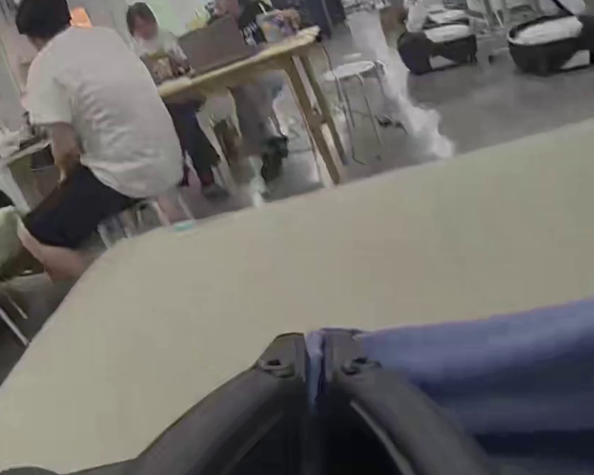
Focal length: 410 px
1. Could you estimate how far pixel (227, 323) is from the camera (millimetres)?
635 millimetres.
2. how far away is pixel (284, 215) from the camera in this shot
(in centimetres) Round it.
88 centimetres.
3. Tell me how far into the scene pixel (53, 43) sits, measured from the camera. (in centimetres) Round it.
112 centimetres.
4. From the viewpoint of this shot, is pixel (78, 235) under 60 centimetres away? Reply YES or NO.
NO.
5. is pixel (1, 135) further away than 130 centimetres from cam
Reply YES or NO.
YES.
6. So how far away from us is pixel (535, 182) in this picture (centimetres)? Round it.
65 centimetres.
